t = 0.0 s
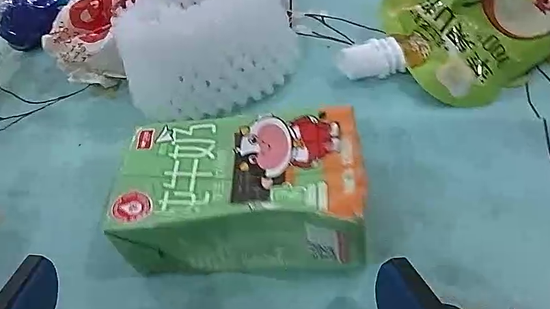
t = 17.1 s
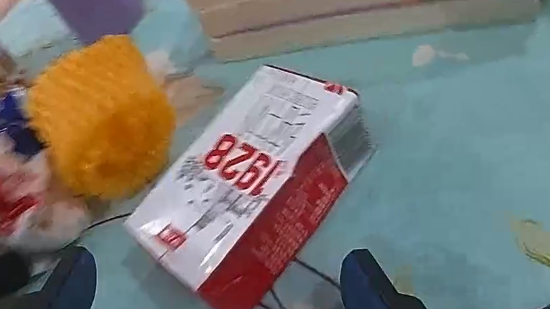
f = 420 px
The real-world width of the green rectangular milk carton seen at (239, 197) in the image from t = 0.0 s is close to 5.1 centimeters.
